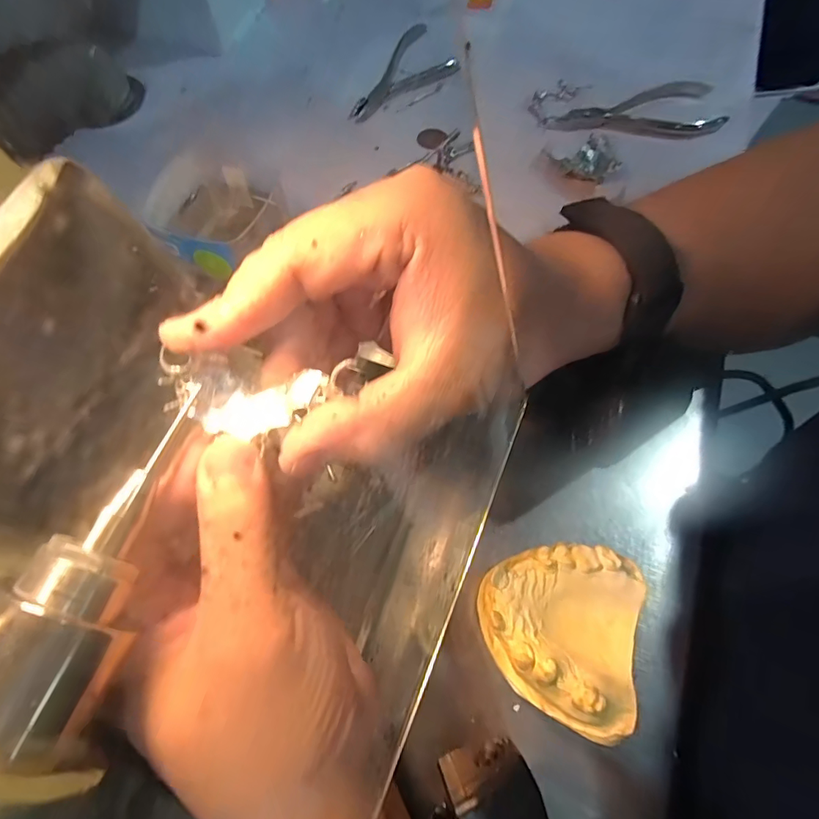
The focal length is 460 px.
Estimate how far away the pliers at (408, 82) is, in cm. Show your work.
Edge pixels: (349, 118), (457, 59)
Actual size across the line of sight ≈ 10.2 cm
Size in pixels = sqrt((457 - 349)^2 + (118 - 59)^2) = 123 px
Distance = focal length * actual size / size in pixels = 460 * 10.2 / 123 = 38.1 cm
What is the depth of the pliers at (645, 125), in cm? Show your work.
Edge pixels: (540, 119), (728, 118)
Actual size across the line of sight ≈ 14.3 cm
Size in pixels = sqrt((728 - 540)^2 + (119 - 118)^2) = 188 px
Distance = focal length * actual size / size in pixels = 460 * 14.3 / 188 = 35.0 cm
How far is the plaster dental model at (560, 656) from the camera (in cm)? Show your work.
Edge pixels: (595, 545), (597, 744)
Actual size across the line of sight ≈ 8.7 cm
Size in pixels = sqrt((597 - 595)^2 + (744 - 545)^2) = 199 px
Distance = focal length * actual size / size in pixels = 460 * 8.7 / 199 = 20.1 cm
